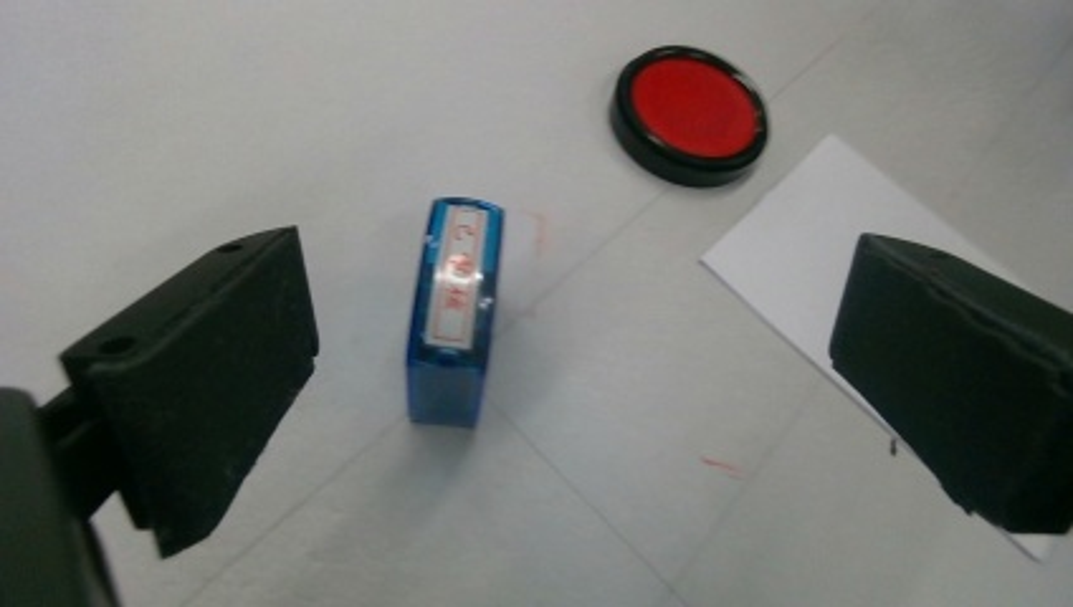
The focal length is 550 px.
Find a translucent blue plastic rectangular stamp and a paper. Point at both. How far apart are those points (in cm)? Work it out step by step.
Translucent blue plastic rectangular stamp: pixel (449, 347), depth ≈ 12.3 cm
Paper: pixel (780, 259), depth ≈ 21.9 cm
Offset across the image ≈ 12.0 cm
Depth offset = 21.9 - 12.3 = 9.6 cm
Distance = sqrt(offset across the image^2 + depth offset^2) = sqrt(12.0^2 + 9.6^2) = 15.4 cm
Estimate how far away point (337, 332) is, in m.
0.177
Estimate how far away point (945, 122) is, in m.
0.275
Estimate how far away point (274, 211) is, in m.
0.192
